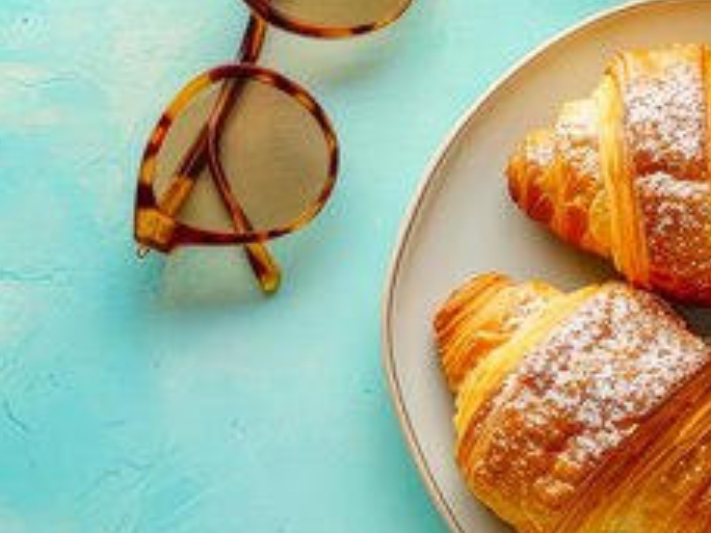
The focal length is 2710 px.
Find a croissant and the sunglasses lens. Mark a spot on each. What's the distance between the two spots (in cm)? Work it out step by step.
Croissant: at (678, 163), depth ~ 72.1 cm
Sunglasses lens: at (244, 157), depth ~ 77.6 cm
Offset across the image ~ 11.9 cm
Depth offset = 77.6 - 72.1 = 5.5 cm
Distance = sqrt(offset across the image**2 + depth offset**2) = sqrt(11.9**2 + 5.5**2) = 13.1 cm
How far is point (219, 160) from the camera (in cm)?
77.6
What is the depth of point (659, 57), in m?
0.734
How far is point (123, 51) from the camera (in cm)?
79.0
